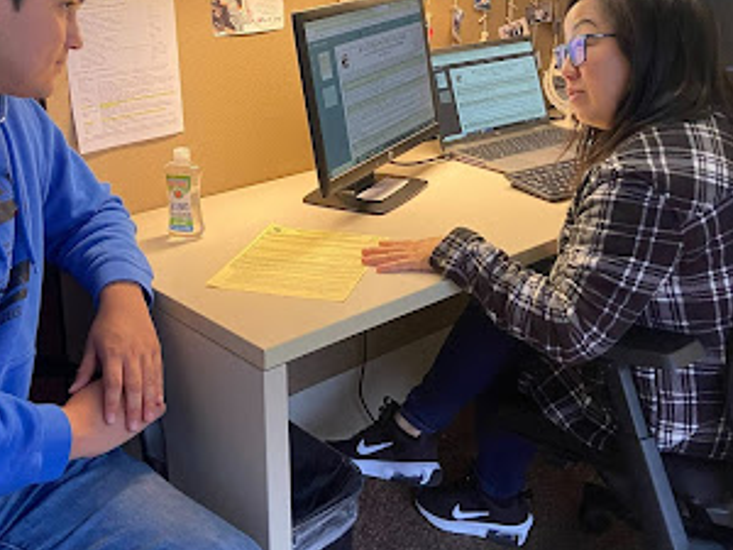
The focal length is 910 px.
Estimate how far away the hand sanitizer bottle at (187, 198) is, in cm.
155.0
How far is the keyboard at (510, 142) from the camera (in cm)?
205.9
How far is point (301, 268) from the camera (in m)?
1.428
